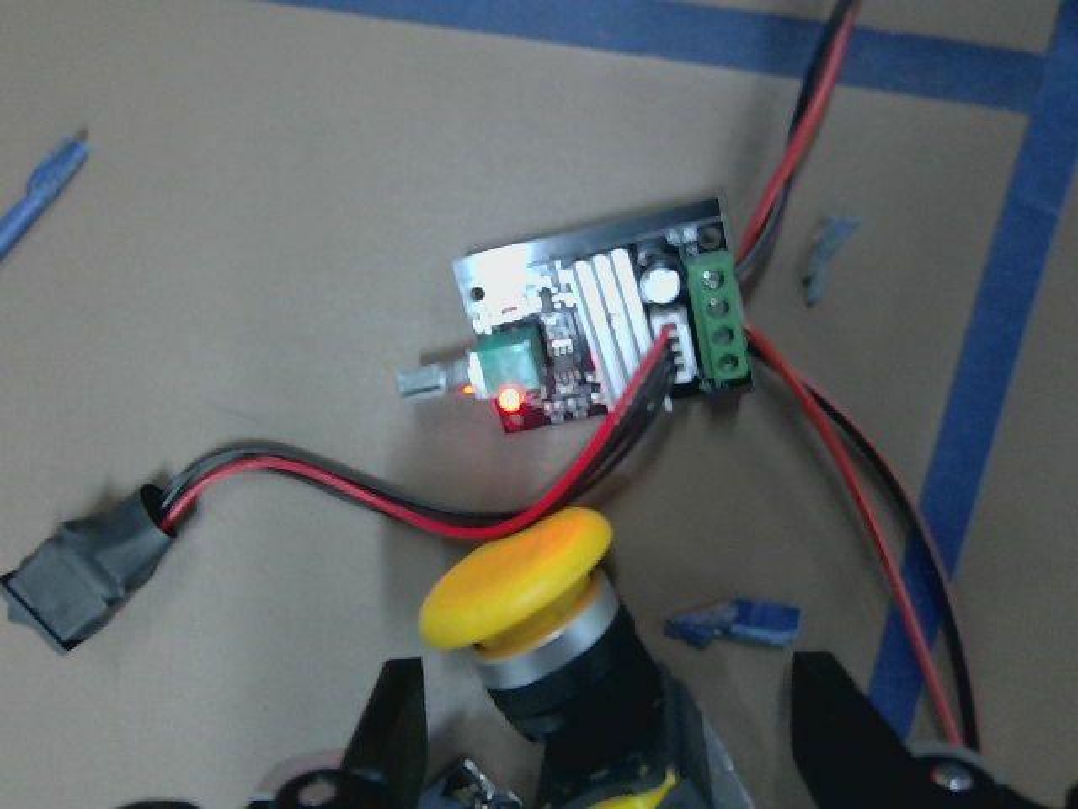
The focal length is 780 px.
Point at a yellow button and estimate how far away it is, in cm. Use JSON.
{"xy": [517, 577], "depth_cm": 12.6}
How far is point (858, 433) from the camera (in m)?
0.15
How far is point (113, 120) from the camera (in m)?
0.15
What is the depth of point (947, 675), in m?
0.16
